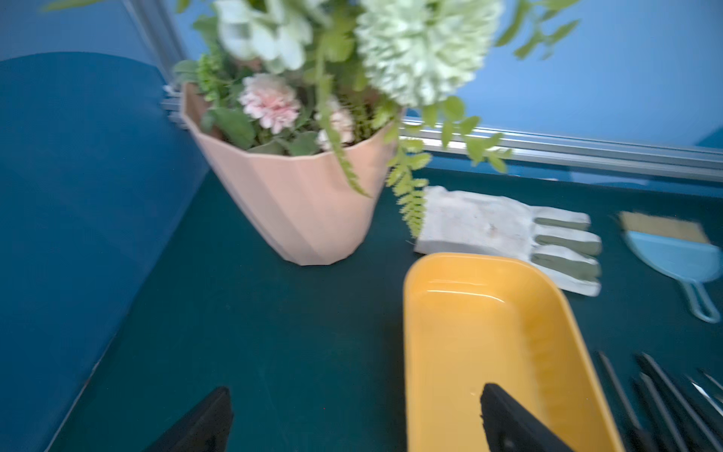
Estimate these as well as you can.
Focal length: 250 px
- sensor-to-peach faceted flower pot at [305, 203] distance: 21 cm
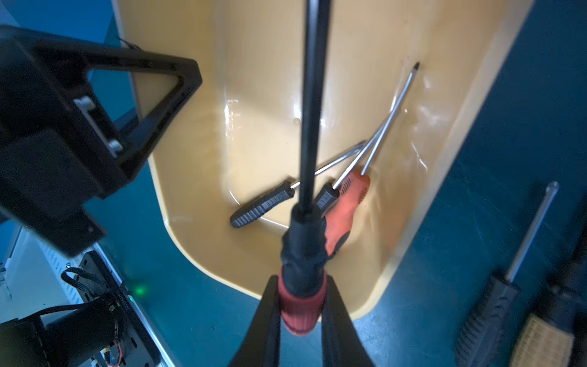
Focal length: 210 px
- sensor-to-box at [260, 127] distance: 18 cm
